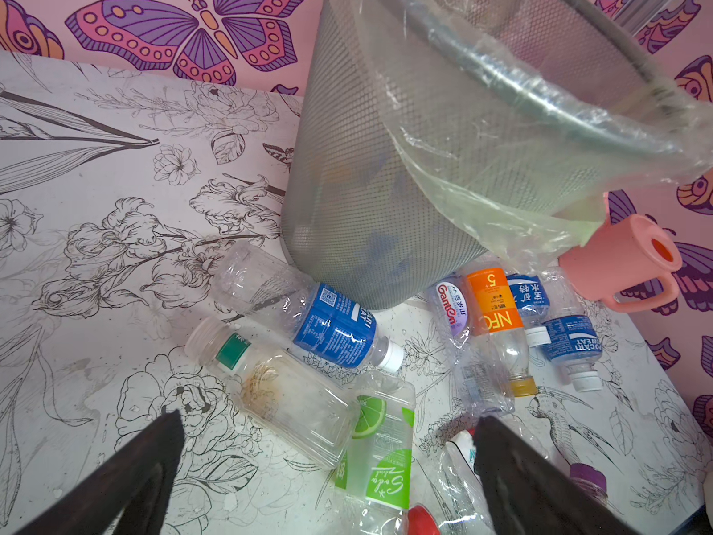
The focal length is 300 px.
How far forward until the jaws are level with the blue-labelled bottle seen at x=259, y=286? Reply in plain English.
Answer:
238 millimetres along the approach axis.
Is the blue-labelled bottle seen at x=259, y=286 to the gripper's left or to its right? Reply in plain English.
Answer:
Going by the photo, left.
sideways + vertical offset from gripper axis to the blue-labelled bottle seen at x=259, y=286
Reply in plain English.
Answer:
It's 82 millimetres to the left and 94 millimetres down in the gripper's frame.
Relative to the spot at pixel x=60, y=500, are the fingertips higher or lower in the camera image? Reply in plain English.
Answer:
In the camera image, the fingertips appear higher than the spot at pixel x=60, y=500.
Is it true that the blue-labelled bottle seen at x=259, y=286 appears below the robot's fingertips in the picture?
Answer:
No.
